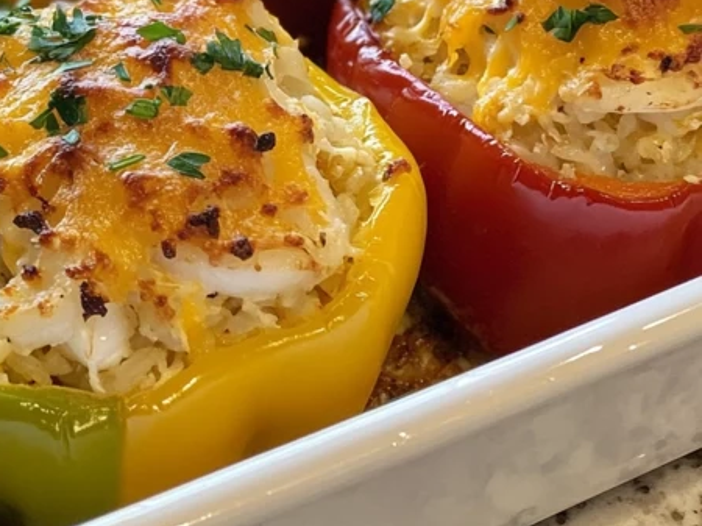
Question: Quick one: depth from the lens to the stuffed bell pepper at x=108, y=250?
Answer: 31.3 cm.

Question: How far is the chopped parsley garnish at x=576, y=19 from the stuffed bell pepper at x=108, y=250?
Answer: 8.8 cm.

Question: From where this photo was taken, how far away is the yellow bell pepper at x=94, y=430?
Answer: 30.5 cm.

